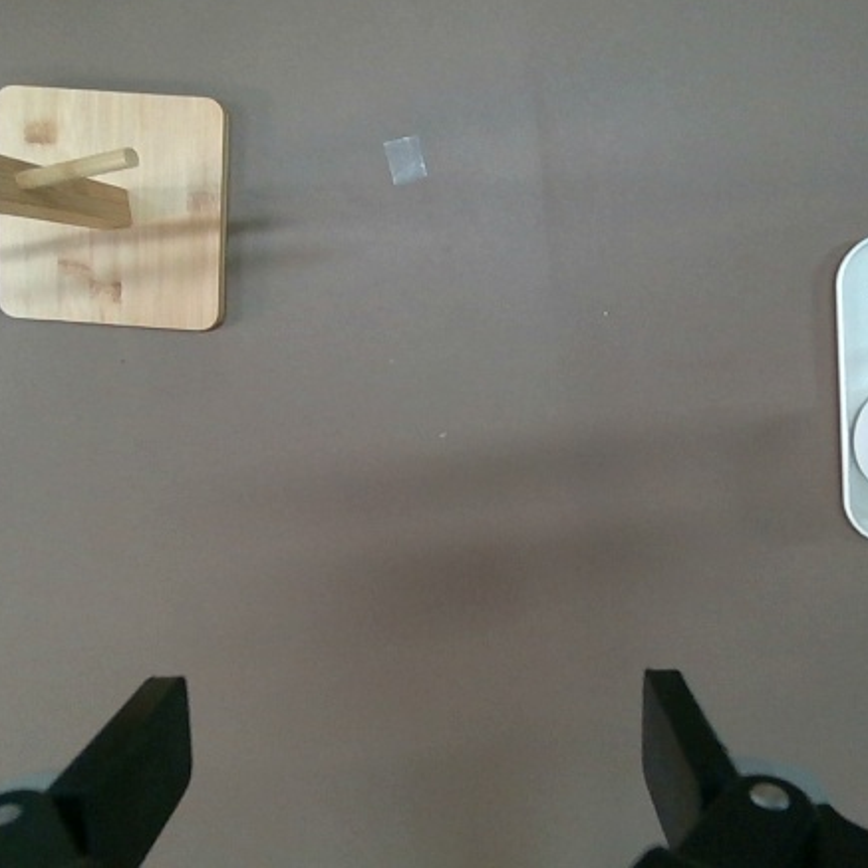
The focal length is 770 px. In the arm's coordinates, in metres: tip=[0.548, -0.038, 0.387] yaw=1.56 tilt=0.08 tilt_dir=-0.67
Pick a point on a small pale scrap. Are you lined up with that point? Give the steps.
Small pale scrap: at (404, 151)
Where the gripper would land: (482, 402)
Gap right in the picture ≈ -0.051 m
Gap up in the picture ≈ 0.175 m
Picture right, in the arm's axes = (cos(yaw), sin(yaw)) = (cos(1.56), sin(1.56)) = (0.011, 1.000)
Picture up, in the arm's axes = (-sin(yaw), cos(yaw)) = (-1.000, 0.011)
Move = gap right × picture right + gap up × picture up = -0.051 × (0.011, 1.000) + 0.175 × (-1.000, 0.011) = (-0.176, -0.049) m
Goal = tip + move = (0.548, -0.038) + (-0.176, -0.049) = (0.372, -0.087) m
Length of the move = √((-0.176)² + (-0.049)²) = 0.183 m
Lined up (within 0.02 m)? 0.183 ≥ 0.02, so no
